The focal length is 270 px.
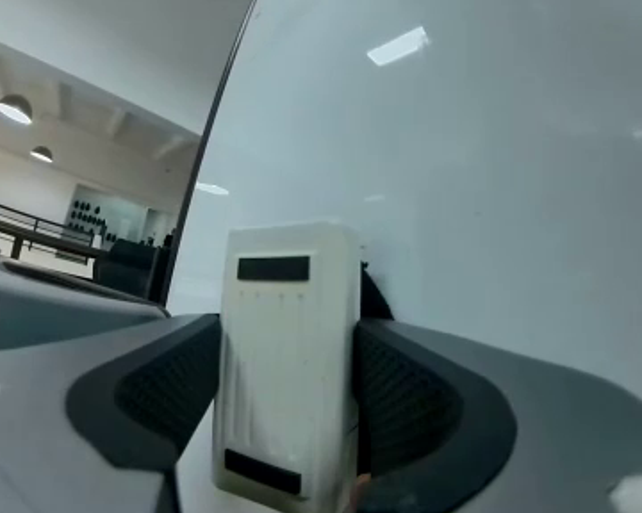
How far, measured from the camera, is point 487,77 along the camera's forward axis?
0.105 meters

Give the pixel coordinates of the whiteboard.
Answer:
(573, 127)

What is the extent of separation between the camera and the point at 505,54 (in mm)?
97

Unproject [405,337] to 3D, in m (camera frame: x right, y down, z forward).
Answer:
(0.027, 0.027, 0.089)

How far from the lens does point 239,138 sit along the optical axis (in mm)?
254

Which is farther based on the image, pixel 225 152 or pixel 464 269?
pixel 225 152

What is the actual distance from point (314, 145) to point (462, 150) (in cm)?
10.3

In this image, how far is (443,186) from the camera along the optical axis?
12.1cm

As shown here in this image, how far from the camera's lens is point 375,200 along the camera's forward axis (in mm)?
146

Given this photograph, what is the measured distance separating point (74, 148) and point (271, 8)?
7.076 metres

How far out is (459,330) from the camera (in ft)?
0.373

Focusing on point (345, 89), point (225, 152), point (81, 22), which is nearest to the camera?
point (345, 89)

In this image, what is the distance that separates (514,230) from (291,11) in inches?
12.87

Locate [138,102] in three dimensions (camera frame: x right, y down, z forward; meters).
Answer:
(-1.596, -1.273, 1.749)

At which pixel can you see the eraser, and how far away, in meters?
(288,385), 0.096 meters

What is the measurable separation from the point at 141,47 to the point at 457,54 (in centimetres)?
286.9

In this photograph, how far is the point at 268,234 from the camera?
0.329 ft

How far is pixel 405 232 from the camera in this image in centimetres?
13.4

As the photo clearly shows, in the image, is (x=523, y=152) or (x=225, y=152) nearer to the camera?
(x=523, y=152)
